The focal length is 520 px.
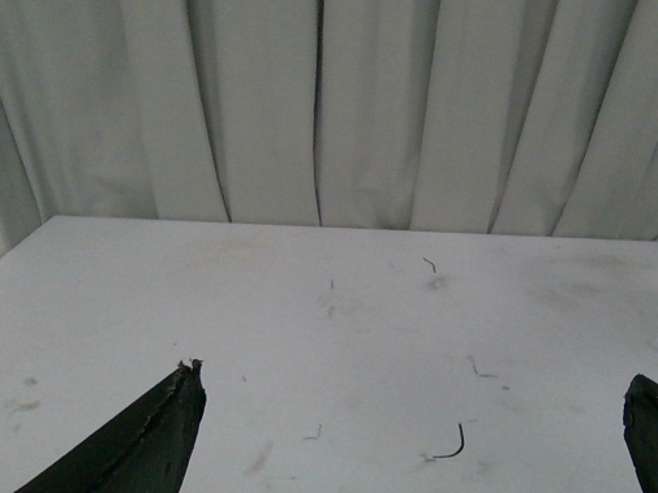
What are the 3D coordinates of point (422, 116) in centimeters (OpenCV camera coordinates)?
(10.9, -15.1, 60.1)

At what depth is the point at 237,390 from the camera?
1.471 ft

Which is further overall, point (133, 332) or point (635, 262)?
point (635, 262)

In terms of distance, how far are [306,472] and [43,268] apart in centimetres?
42.2

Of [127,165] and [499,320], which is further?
[127,165]

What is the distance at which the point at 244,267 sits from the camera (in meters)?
0.621

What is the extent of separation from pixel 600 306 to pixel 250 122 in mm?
449

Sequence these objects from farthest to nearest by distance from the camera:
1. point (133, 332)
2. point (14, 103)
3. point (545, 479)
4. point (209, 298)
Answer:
point (14, 103) > point (209, 298) > point (133, 332) > point (545, 479)

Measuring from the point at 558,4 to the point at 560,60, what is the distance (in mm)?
56

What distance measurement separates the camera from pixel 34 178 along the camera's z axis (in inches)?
27.37

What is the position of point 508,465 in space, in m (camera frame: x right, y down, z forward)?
(0.136, 0.165, 0.378)

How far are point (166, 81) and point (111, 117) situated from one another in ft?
0.334

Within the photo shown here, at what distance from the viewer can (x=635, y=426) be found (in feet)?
0.303

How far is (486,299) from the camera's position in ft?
1.861

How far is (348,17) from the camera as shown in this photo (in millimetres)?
540

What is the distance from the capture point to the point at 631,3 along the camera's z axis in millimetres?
515

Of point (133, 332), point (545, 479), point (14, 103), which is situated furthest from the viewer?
point (14, 103)

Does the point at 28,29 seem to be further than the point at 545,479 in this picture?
Yes

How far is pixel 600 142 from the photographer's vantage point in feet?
1.925

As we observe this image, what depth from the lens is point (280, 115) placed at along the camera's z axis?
0.610 metres

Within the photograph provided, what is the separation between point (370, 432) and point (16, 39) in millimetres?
563

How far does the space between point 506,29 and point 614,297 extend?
0.318m

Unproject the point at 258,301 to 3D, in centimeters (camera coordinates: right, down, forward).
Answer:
(-7.5, 5.9, 56.4)
